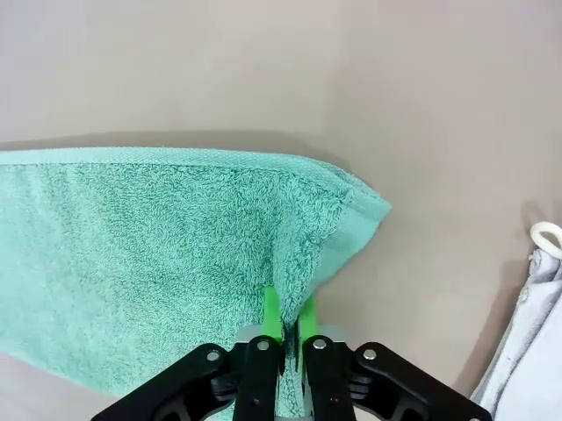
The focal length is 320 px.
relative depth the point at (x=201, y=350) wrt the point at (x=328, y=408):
2.4 centimetres
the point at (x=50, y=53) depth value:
12.1 centimetres
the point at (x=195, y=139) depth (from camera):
13.2 centimetres
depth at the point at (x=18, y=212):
14.3 centimetres
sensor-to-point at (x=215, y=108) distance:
12.8 centimetres
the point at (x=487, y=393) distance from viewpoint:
15.3 centimetres
